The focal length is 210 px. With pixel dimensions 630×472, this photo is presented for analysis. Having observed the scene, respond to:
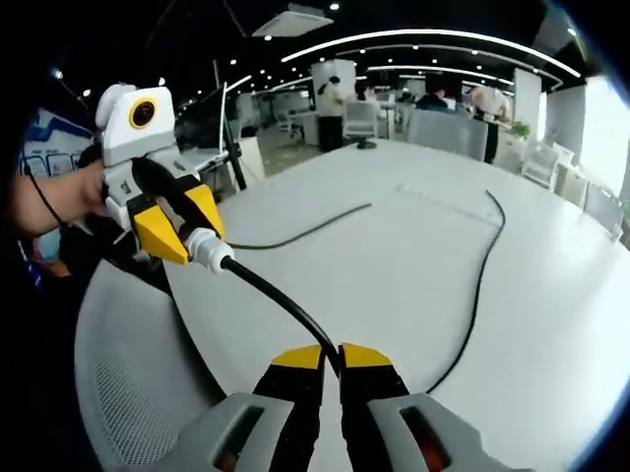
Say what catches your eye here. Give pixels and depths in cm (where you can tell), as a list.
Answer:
- cable (281, 300)
- gland (204, 245): 10.9 cm

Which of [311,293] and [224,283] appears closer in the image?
[311,293]

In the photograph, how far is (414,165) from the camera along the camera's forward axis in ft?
2.258

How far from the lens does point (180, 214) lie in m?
0.134

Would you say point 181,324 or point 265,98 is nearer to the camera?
point 181,324

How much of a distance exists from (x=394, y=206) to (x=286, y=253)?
0.275m

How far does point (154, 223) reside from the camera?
0.099 m

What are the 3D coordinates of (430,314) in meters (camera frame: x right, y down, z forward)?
(0.145, 0.096, 0.249)

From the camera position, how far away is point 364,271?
327 millimetres

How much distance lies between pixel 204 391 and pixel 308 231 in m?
0.351

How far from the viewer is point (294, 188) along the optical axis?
0.614m

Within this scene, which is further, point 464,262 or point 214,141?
point 214,141

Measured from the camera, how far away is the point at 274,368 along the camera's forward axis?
0.243ft

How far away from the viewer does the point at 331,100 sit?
116.53 inches

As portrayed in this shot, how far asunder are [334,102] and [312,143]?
1.082m

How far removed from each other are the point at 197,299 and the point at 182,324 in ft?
0.183

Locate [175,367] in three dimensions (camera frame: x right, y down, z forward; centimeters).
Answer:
(-21.7, 17.9, 20.5)

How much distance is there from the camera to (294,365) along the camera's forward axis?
7.8 centimetres
